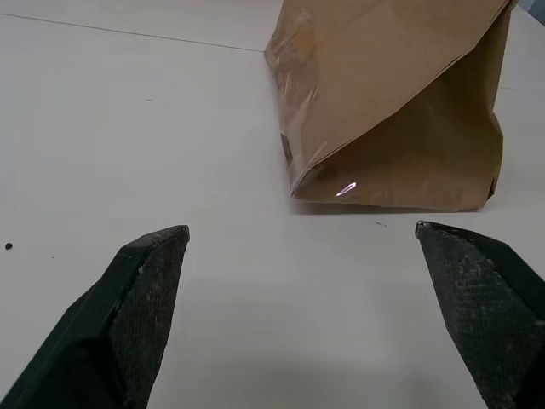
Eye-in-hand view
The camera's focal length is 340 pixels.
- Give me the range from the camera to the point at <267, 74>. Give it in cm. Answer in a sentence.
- The point at <267, 74> lies at roughly 26.7 cm from the camera.
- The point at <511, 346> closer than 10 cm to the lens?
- Yes.
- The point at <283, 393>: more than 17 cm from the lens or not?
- No.
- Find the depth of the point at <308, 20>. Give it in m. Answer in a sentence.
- The range from the camera to the point at <308, 20> is 0.206 m.
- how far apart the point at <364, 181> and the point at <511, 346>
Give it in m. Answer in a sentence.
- The point at <511, 346> lies at a distance from the point at <364, 181> of about 0.112 m.
